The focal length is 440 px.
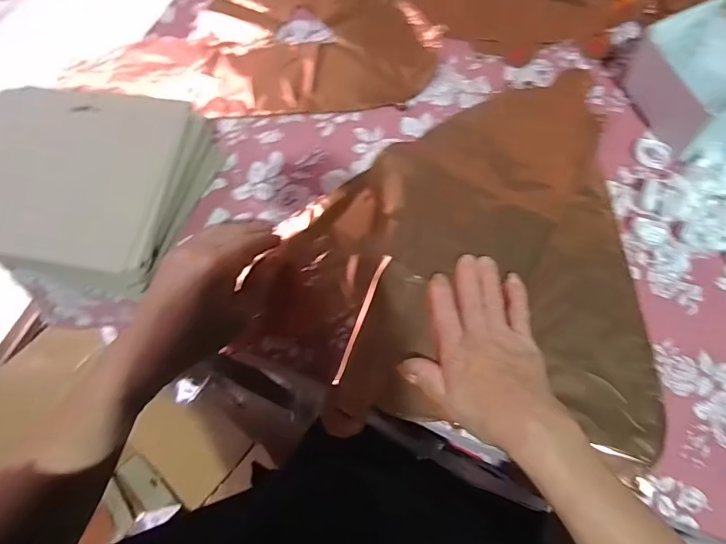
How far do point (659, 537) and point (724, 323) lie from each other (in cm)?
20.6

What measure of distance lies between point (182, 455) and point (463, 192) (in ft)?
2.65

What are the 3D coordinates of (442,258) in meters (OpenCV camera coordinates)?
(0.079, -0.013, 0.420)

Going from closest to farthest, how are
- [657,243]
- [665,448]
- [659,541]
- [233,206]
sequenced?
[659,541]
[665,448]
[657,243]
[233,206]

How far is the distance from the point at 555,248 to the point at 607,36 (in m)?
0.28

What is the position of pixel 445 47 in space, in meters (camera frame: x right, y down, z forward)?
(0.100, -0.268, 0.515)

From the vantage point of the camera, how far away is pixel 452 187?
0.43 meters

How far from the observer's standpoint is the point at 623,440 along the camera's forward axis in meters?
0.34

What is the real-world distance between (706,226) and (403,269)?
29.5cm

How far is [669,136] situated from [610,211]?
0.11m

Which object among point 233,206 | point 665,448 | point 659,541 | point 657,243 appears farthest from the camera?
point 233,206

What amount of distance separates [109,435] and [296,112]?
356 millimetres

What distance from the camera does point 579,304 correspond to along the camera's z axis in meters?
0.40

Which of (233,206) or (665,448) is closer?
(665,448)

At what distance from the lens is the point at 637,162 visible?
1.432ft

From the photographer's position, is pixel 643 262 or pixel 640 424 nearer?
pixel 640 424

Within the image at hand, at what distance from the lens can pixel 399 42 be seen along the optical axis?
20.80 inches

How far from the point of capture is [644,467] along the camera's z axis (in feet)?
1.10

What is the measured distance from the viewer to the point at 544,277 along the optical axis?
409 mm

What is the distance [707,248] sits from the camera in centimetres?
38.5

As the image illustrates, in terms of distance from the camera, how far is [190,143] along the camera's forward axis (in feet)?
1.47

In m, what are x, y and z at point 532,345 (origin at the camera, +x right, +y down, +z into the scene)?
(0.146, 0.063, 0.361)

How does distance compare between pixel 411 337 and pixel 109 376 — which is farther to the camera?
pixel 411 337
